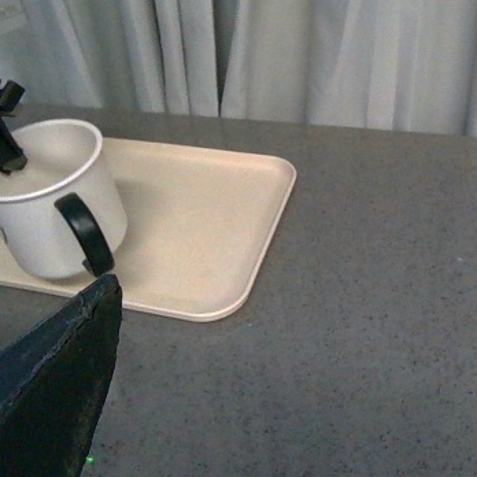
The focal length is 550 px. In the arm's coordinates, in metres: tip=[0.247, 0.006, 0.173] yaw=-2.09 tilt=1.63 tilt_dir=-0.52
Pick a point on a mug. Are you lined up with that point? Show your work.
Mug: pixel (58, 211)
Going straight down, the gripper lands: below the image
Error right in the image ~ -0.184 m
Error up in the image ~ 0.249 m
Image right, in the arm's axes = (cos(yaw), sin(yaw)) = (cos(-2.09), sin(-2.09)) = (-0.496, -0.868)
Image up, in the arm's axes = (-sin(yaw), cos(yaw)) = (0.868, -0.496)
Move = error right * image right + error up * image up = -0.184 * (-0.496, -0.868) + 0.249 * (0.868, -0.496) = (0.307, 0.036) m
Target = tip + move = (0.247, 0.006) + (0.307, 0.036) = (0.554, 0.042) m
Length of the move = sqrt(0.307**2 + 0.036**2) = 0.309 m
Lined up (within 0.02 m)? 0.309 >= 0.02, so no
